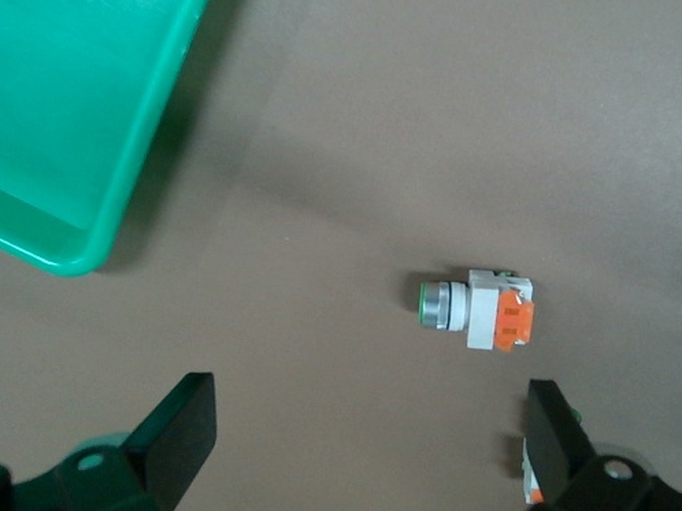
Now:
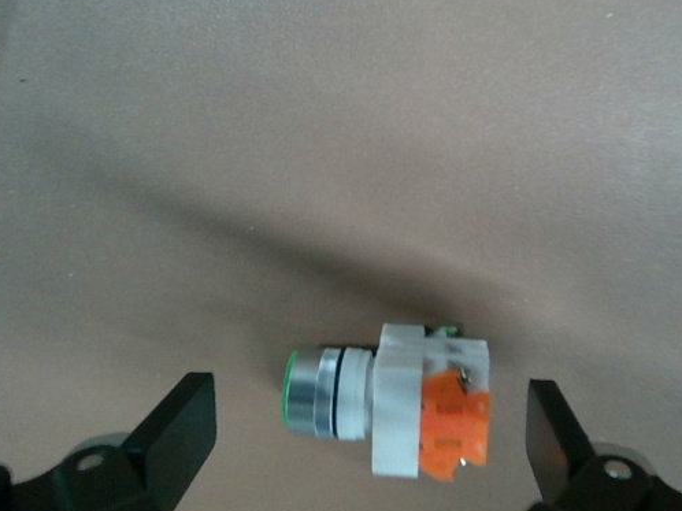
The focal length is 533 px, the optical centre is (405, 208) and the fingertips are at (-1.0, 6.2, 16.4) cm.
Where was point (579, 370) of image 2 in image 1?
[578, 298]
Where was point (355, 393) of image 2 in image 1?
[460, 306]
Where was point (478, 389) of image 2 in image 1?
[527, 301]
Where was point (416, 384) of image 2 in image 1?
[495, 298]
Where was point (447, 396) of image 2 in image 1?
[510, 305]
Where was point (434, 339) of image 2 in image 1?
[500, 277]
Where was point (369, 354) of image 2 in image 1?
[464, 285]
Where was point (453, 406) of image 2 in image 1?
[514, 310]
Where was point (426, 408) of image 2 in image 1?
[499, 312]
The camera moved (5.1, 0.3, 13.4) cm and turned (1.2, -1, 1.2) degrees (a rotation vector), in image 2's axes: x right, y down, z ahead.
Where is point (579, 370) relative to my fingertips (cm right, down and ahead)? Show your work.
Match in image 1: (578, 298)
Lens distortion: small
Without the rotation = (578, 298) rotated by (-1.2, 1, -1.2) degrees = (591, 306)
Parallax in y = 306 - 370 = -64 px
Pixels from centre = 306 - 208 = 98 px
Depth = (focal length * move down - pixels from centre * move ahead) / parallax = (533 * 0.3 - 98 * 13.4) / (-64) = (159.9 - 1313.2) / (-64) = -1153.3 / (-64) = 18.0 cm
Right of the camera = (x - centre x) * depth / focal length = (579 - 405) * 18.0 / 533 = 5.9 cm
Down from the camera = (y - centre y) * depth / focal length = (370 - 208) * 18.0 / 533 = 5.5 cm
Offset = (right, down, depth) - fingertips = (5.9, 5.5, 18.0) - (-1.0, 6.2, 16.4) = (6.9, -0.7, 1.6) cm
Between the fingers? no
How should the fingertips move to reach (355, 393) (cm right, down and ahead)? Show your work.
Match in image 1: (460, 306)
Lens distortion: small
Without the rotation = (460, 306) rotated by (-1.2, 1, -1.2) degrees = (472, 317)
Parallax in x = 472 - 355 = 117 px
Pixels from centre = 472 - 405 = 67 px
Depth = (focal length * move right - pixels from centre * move ahead) / parallax = (533 * 5.1 - 67 * 13.4) / 117 = (2718.3 - 897.8) / 117 = 1820.5 / 117 = 15.6 cm
Right of the camera = (x - centre x) * depth / focal length = (355 - 405) * 15.6 / 533 = -1.5 cm
Down from the camera = (y - centre y) * depth / focal length = (393 - 208) * 15.6 / 533 = 5.4 cm
Offset = (right, down, depth) - fingertips = (-1.5, 5.4, 15.6) - (-1.0, 6.2, 16.4) = (-0.5, -0.8, -0.8) cm
Between the fingers? yes
